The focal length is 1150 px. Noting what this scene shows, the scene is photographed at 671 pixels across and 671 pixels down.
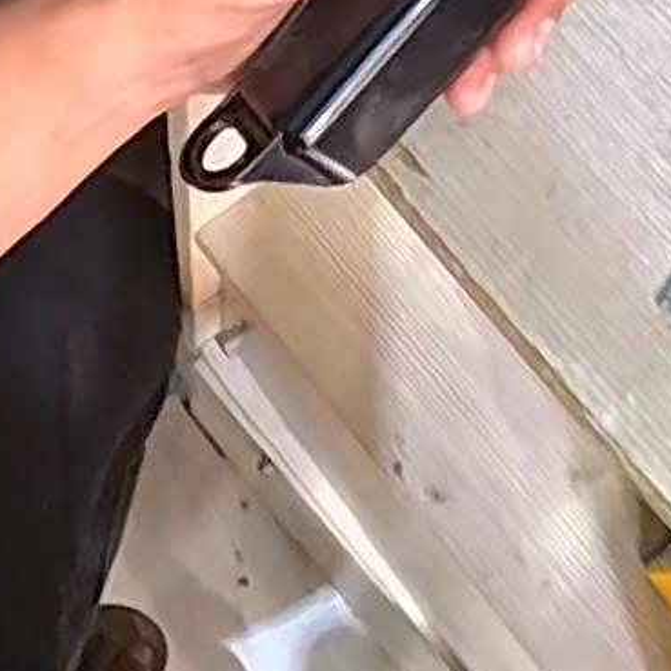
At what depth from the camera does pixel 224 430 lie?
1172mm

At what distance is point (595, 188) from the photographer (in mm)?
302

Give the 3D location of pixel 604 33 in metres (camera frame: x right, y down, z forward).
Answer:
(0.072, -0.082, 0.312)

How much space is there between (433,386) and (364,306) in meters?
0.051

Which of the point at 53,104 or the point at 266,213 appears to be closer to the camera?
the point at 53,104

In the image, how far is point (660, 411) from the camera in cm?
29.1

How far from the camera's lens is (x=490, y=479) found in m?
0.558

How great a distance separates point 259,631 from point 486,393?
24.63 inches

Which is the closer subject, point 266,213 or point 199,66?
point 199,66

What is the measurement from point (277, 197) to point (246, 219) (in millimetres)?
19

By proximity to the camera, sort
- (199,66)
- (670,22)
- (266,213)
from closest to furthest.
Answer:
(199,66) < (670,22) < (266,213)

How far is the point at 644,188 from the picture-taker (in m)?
0.303

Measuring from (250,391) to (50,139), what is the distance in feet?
1.872

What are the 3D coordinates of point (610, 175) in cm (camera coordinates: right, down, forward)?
(7.1, -4.2, 30.3)

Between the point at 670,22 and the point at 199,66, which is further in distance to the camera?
the point at 670,22

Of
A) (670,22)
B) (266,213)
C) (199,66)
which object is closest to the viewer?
(199,66)

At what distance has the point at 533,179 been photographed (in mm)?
301

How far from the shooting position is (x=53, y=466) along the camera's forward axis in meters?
0.638

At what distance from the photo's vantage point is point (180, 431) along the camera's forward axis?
1172 mm

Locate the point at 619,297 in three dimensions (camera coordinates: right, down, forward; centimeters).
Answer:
(7.1, -1.0, 29.6)

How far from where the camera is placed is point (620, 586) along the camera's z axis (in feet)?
1.844

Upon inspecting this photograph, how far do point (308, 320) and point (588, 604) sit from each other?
7.24 inches

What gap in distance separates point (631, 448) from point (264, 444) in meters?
0.583
